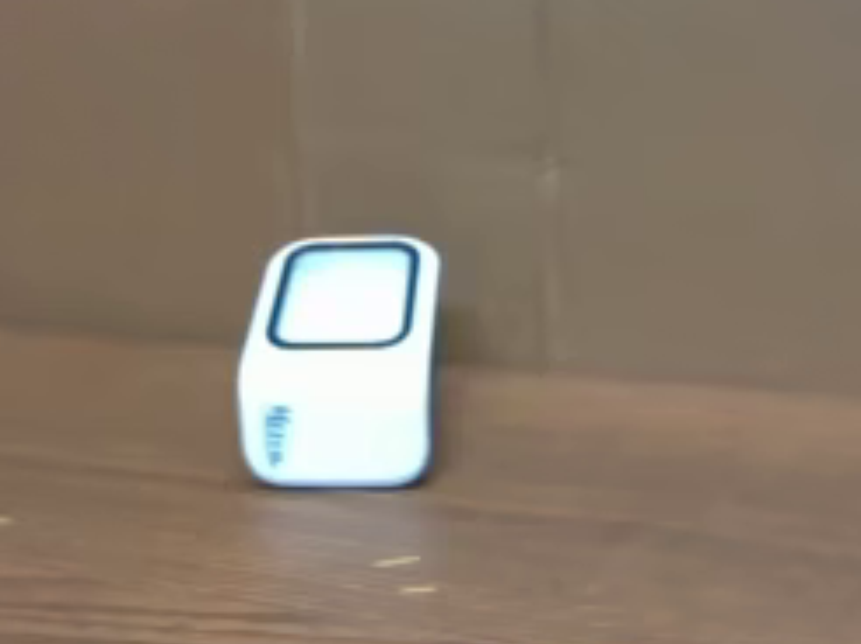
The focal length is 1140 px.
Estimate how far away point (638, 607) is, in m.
0.445
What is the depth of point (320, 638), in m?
0.439
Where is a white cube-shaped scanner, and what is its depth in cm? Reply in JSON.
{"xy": [337, 355], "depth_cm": 53.6}
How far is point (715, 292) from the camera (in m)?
0.616
